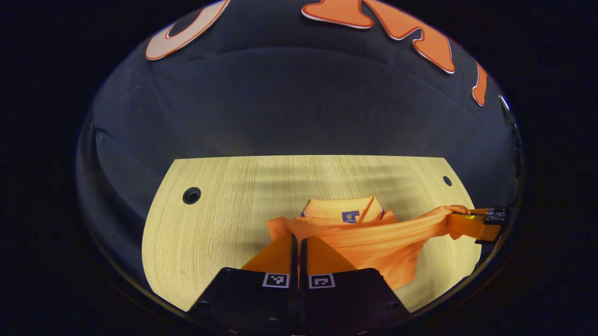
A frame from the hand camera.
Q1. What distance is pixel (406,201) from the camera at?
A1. 32.1 centimetres or so.

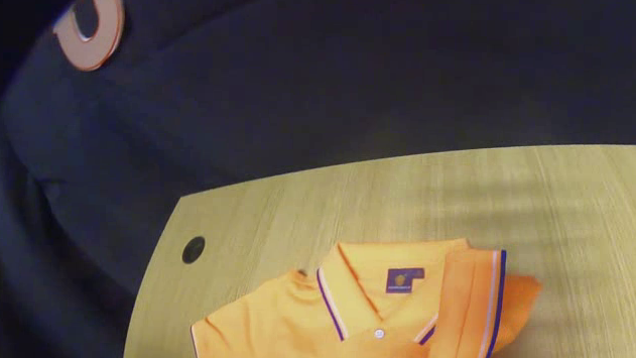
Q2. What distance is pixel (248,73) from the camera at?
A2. 35.3 centimetres or so.

